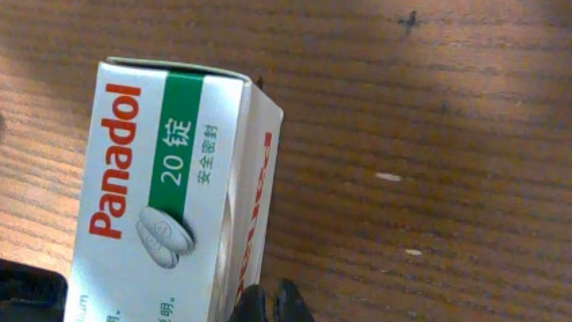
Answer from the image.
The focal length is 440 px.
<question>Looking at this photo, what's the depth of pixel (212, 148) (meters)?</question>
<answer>0.061 m</answer>
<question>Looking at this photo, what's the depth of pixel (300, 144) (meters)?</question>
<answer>0.108 m</answer>
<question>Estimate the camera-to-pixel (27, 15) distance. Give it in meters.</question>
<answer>0.132 m</answer>
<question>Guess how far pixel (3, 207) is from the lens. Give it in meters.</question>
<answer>0.134 m</answer>
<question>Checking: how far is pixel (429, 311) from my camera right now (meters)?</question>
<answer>0.100 m</answer>
